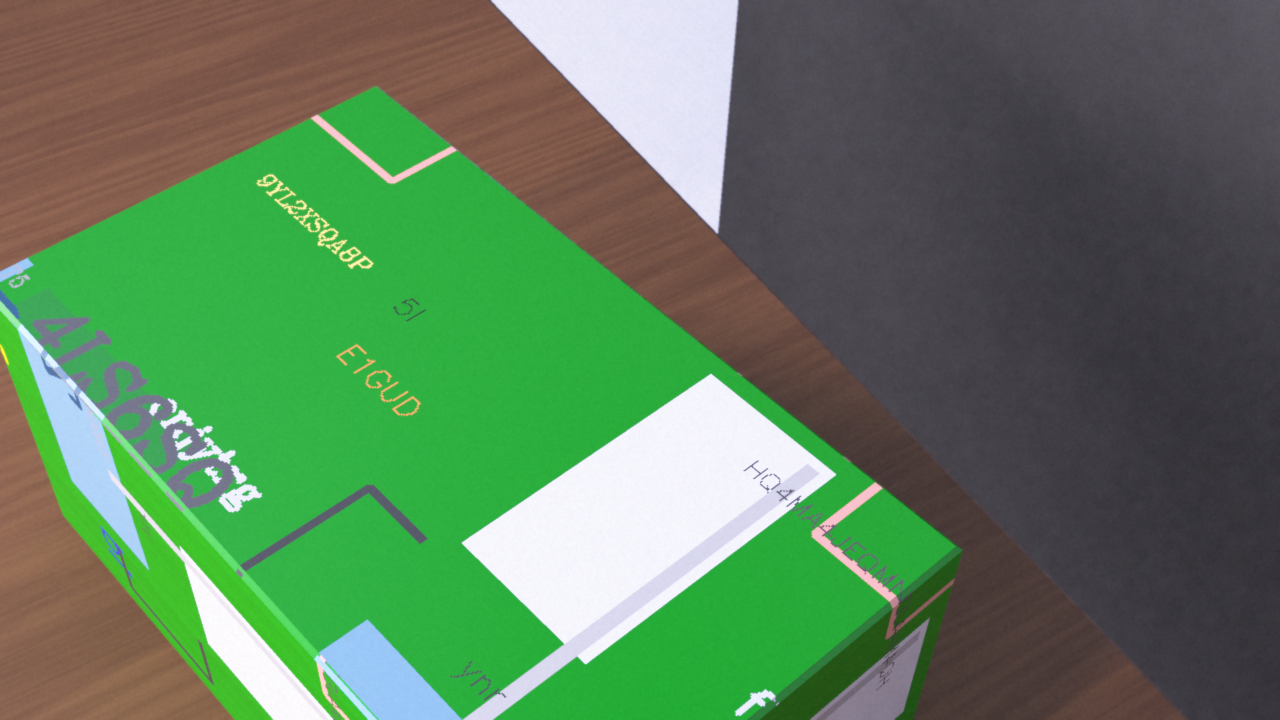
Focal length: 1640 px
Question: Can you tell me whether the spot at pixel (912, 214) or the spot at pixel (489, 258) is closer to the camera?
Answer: The spot at pixel (489, 258)

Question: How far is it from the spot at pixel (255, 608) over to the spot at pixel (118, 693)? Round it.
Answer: 7 centimeters

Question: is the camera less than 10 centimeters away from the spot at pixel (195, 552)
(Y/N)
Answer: N

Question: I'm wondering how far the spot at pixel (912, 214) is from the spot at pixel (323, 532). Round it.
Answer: 71 centimeters

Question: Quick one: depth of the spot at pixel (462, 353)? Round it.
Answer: 25 centimeters

